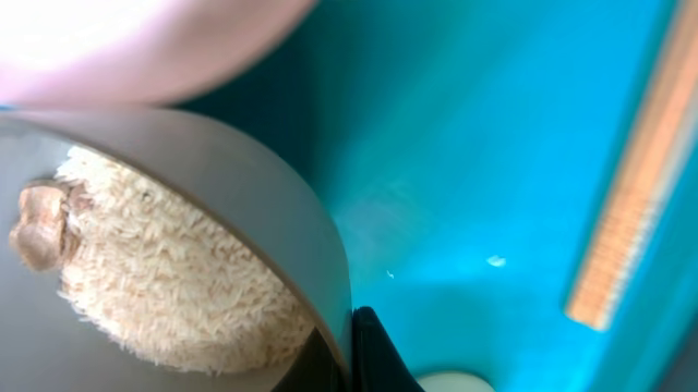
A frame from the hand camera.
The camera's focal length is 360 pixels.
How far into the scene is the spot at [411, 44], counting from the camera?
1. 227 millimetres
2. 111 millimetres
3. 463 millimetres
2.
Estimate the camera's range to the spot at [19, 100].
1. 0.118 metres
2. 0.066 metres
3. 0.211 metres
1.
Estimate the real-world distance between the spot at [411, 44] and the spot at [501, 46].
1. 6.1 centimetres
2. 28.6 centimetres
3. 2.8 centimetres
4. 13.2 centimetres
3.
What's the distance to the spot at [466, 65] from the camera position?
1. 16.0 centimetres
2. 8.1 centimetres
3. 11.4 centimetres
3.
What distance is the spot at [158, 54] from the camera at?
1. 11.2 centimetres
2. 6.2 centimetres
1.
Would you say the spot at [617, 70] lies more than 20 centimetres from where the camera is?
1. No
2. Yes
1.
